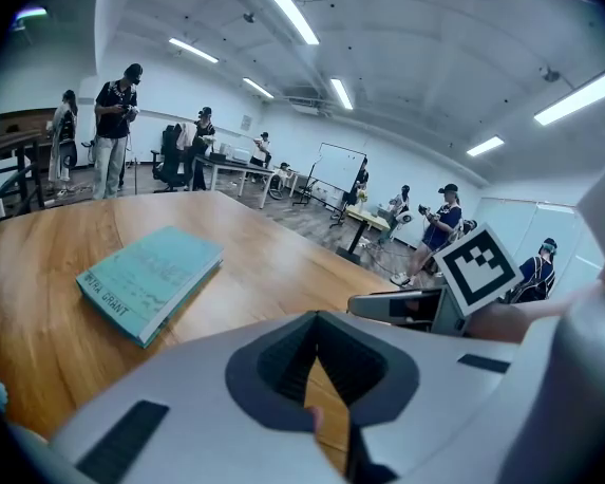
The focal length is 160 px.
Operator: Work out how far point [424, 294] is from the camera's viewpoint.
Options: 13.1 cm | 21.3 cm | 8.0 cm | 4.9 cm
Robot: 13.1 cm
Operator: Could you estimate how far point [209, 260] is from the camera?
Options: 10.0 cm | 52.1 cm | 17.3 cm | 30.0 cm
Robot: 30.0 cm
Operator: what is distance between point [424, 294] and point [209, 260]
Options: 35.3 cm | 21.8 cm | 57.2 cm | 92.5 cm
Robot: 35.3 cm
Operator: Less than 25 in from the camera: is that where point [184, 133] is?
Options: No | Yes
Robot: No
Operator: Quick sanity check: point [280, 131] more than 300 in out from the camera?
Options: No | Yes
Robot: No
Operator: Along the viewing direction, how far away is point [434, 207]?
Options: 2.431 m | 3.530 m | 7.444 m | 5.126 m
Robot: 3.530 m
